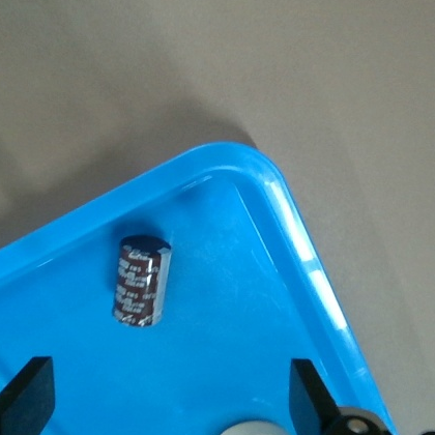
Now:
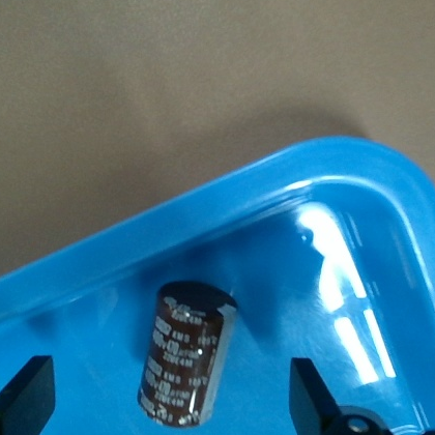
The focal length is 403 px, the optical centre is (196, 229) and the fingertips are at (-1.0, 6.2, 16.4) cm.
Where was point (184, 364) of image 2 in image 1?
[139, 286]
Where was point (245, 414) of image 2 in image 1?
[184, 318]
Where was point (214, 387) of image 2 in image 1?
[161, 300]
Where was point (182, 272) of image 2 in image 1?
[135, 230]
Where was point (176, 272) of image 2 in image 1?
[131, 230]
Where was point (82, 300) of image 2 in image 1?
[70, 252]
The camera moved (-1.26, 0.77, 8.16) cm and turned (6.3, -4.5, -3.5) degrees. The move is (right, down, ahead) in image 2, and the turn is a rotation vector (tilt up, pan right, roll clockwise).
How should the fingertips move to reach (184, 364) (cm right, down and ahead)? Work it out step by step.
Match in image 1: (139, 286)
Lens distortion: small
Without the rotation = (139, 286) rotated by (-6.3, 4.5, 3.5) degrees = (165, 329)
Parallax in y = 329 - 364 = -35 px
Pixels from centre = 329 - 229 = 100 px
Depth = (focal length × move down - pixels from centre × move ahead) / parallax = (403 × 0.77 - 100 × 8.16) / (-35) = (310.31 - 816) / (-35) = -505.69 / (-35) = 14.4 cm
Right of the camera = (x - centre x) × depth / focal length = (184 - 196) × 14.4 / 403 = -0.4 cm
Down from the camera = (y - centre y) × depth / focal length = (364 - 229) × 14.4 / 403 = 4.8 cm
Offset = (right, down, depth) - fingertips = (-0.4, 4.8, 14.4) - (-1.0, 6.2, 16.4) = (0.6, -1.4, -2.0) cm
Would closing now pinch that exact spot? maybe
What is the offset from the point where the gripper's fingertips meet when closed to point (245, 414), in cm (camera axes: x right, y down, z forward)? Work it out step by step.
Match in image 1: (184, 318)
Lens distortion: small
Without the rotation = (184, 318) rotated by (-6.3, 4.5, 3.5) degrees = (209, 366)
Parallax in y = 366 - 414 = -48 px
Pixels from centre = 366 - 229 = 137 px
Depth = (focal length × move down - pixels from centre × move ahead) / parallax = (403 × 0.77 - 137 × 8.16) / (-48) = (310.31 - 1117.92) / (-48) = -807.61 / (-48) = 16.8 cm
Right of the camera = (x - centre x) × depth / focal length = (245 - 196) × 16.8 / 403 = 2.0 cm
Down from the camera = (y - centre y) × depth / focal length = (414 - 229) × 16.8 / 403 = 7.7 cm
Offset = (right, down, depth) - fingertips = (2.0, 7.7, 16.8) - (-1.0, 6.2, 16.4) = (3.0, 1.5, 0.4) cm
Would closing now pinch that exact spot? maybe
